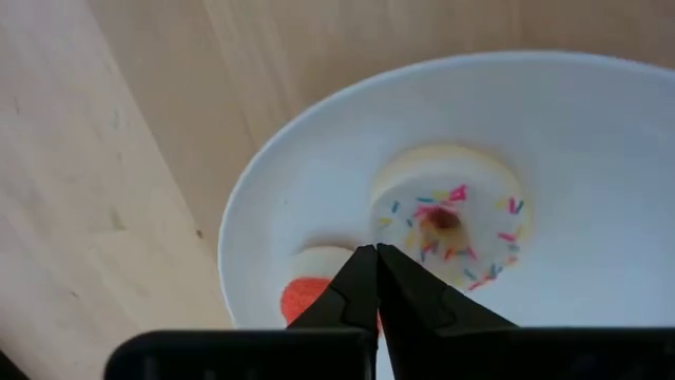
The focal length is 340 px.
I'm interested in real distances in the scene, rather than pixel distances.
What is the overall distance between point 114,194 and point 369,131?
161 mm

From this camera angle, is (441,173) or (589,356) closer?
(589,356)

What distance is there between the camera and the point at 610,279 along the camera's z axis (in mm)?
122

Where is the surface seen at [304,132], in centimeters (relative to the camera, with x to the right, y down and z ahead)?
(-1.3, -2.2, 12.4)

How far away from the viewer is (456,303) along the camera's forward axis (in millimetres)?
65

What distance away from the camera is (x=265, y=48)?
126 millimetres

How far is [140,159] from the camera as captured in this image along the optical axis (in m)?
0.175

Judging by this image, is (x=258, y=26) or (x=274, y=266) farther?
(x=274, y=266)

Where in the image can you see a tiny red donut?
[307, 301]

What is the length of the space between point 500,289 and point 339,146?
0.085m

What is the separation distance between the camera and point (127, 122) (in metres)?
0.164

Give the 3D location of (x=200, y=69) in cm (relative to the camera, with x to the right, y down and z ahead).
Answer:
(-5.7, -5.1, 13.8)

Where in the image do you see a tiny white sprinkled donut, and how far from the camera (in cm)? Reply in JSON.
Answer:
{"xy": [454, 215], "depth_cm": 12.0}

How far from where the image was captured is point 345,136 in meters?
0.121

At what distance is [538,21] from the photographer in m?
0.100

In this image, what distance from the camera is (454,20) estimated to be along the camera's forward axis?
10.6 centimetres

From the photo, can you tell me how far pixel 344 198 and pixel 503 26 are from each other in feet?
0.254

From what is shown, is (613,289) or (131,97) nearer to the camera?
(613,289)
